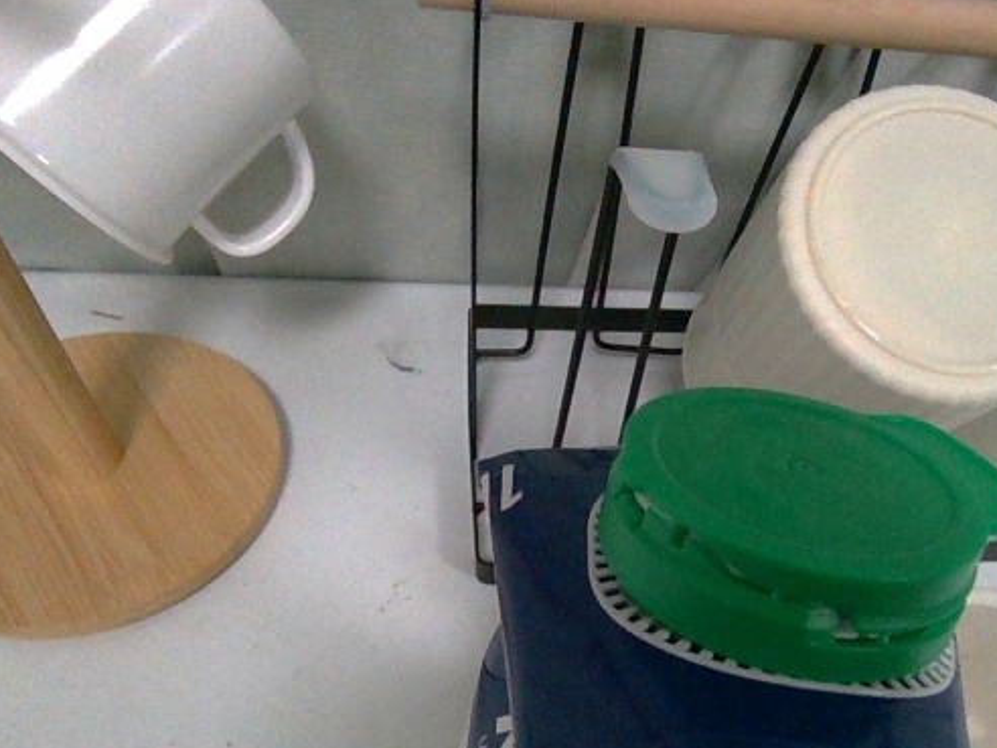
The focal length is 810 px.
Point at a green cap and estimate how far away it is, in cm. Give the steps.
Position in the image: (803, 509)
Edges: (604, 500), (974, 571)
Size in the image = √((974 - 604)² + (571 - 500)²) = 377 px
Real size ≈ 3.5 cm
Depth = focal length · real size / size in the image = 810 · 3.5 / 377 = 7.5 cm
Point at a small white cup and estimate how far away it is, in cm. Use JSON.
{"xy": [157, 88], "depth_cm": 18.6}
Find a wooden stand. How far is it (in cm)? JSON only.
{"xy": [92, 493], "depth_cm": 26.7}
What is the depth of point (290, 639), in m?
0.260
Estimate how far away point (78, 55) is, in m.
0.176
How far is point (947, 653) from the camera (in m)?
0.079
